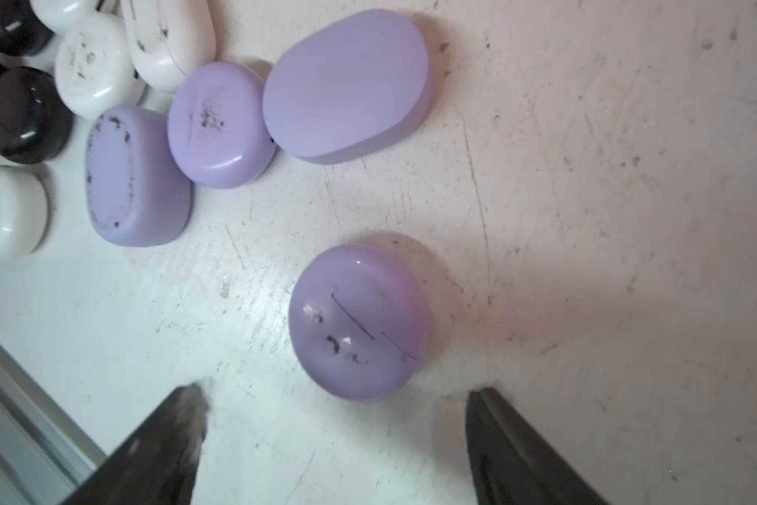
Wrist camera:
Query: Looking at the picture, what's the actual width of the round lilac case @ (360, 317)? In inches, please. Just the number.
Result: 1.9
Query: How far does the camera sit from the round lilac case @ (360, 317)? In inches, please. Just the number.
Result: 4.5
